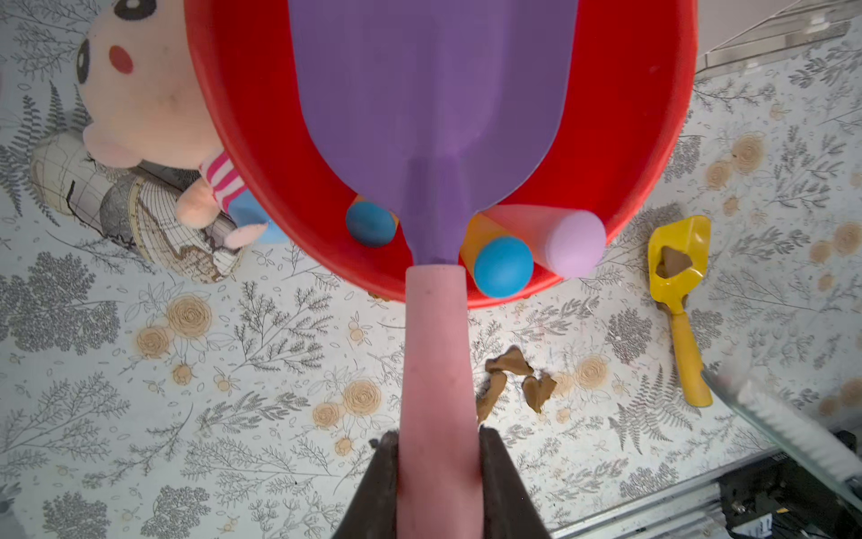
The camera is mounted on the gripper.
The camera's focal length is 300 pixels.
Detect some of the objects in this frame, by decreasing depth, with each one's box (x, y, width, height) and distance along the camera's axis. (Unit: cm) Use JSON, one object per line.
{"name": "brown wood chip", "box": [522, 373, 35, 41], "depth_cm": 34.4}
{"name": "brown wood chip", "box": [485, 346, 49, 30], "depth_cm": 33.7}
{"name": "yellow scoop", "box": [648, 216, 64, 191], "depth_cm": 33.3}
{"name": "brown wood chip", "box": [656, 246, 37, 33], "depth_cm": 33.3}
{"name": "brown wood chip", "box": [476, 371, 31, 53], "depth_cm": 33.2}
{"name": "plush toy", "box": [76, 0, 211, 248], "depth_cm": 17.7}
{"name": "yellow and blue cylinder", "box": [346, 195, 53, 53], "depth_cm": 15.0}
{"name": "yellow and blue cylinder", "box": [460, 214, 74, 85], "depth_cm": 12.0}
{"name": "pink cylinder", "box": [483, 204, 124, 74], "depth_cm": 11.4}

